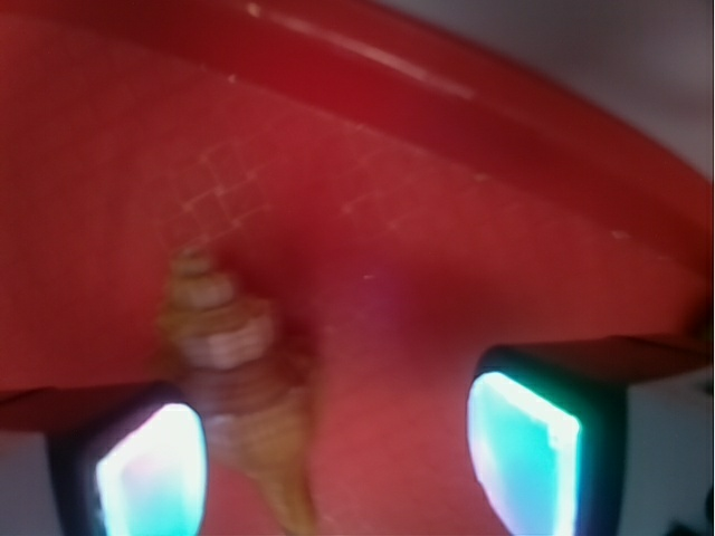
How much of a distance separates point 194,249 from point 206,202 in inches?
0.50

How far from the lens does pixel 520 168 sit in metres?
0.096

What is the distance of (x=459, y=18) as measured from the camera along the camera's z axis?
0.084 metres

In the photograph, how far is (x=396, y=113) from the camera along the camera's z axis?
0.091 m

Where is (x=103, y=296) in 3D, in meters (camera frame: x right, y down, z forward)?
(-0.063, 0.006, 0.096)

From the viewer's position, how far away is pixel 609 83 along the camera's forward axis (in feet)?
0.287

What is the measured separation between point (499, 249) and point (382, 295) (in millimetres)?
35

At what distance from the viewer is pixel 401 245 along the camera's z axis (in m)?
0.100

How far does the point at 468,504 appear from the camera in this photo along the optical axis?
11.7cm

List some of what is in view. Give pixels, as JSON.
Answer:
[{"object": "shell", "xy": [240, 391]}]

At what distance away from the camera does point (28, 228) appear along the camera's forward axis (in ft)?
0.300

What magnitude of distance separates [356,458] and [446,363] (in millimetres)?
40

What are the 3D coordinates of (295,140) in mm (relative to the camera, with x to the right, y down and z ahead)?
(-11, -34, 93)

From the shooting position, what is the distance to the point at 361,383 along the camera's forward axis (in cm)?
10.6

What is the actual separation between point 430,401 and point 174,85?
111 millimetres
